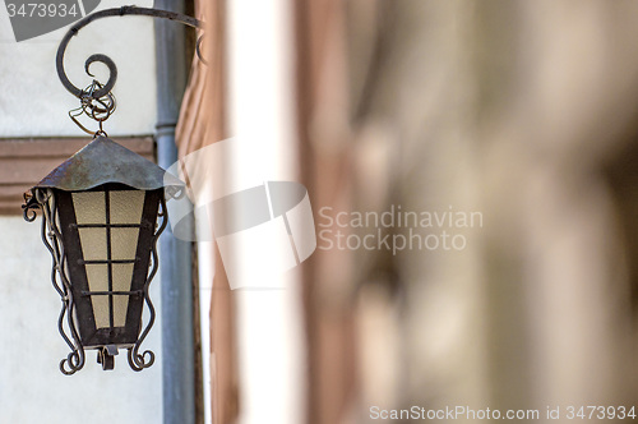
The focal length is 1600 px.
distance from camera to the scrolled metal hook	10 feet
